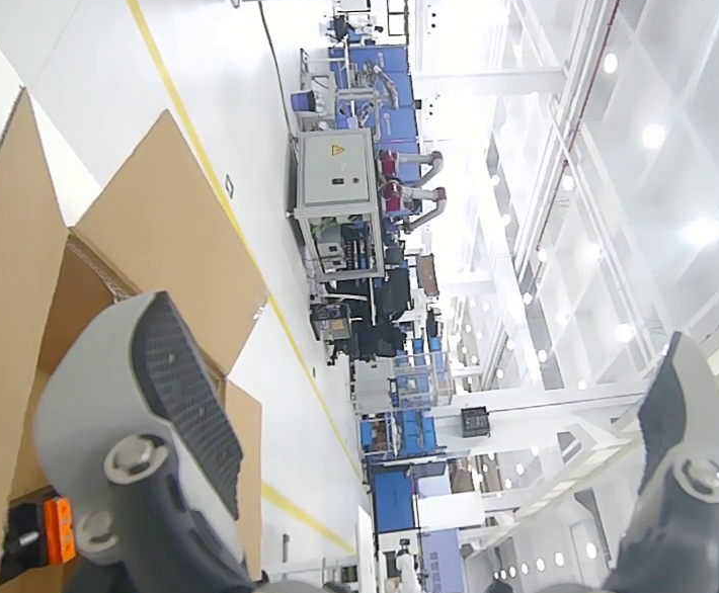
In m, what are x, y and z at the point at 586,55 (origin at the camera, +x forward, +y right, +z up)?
(5.477, 2.697, 2.916)

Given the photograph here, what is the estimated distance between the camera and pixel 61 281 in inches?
16.46

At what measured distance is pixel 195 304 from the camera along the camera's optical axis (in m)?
0.506

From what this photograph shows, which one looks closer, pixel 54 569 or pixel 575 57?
pixel 54 569

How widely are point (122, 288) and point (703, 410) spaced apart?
422mm

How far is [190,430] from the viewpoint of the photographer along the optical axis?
0.103m

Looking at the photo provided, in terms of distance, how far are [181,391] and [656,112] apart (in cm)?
581.3

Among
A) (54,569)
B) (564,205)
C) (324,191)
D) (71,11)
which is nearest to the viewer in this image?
(54,569)

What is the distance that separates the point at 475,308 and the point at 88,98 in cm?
620.8

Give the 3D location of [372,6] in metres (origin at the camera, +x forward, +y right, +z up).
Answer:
(6.544, 0.163, 3.863)

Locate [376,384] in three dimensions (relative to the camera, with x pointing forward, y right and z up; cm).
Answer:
(647.6, 22.1, -116.3)

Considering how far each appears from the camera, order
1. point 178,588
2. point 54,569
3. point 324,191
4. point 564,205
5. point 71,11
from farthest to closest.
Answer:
point 564,205
point 324,191
point 71,11
point 54,569
point 178,588

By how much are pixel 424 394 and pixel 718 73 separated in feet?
15.549

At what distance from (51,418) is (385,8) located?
7.553 m

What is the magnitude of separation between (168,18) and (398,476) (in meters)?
5.695

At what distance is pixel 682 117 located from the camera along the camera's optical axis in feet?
13.944

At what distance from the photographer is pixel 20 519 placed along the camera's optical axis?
15.12 inches

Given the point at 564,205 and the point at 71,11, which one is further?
the point at 564,205

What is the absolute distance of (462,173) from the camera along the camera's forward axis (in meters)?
7.097

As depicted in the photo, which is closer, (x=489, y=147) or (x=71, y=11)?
(x=71, y=11)

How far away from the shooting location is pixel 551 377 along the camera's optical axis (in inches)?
270.49

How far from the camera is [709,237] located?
3976 mm

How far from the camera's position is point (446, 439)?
19.915 ft
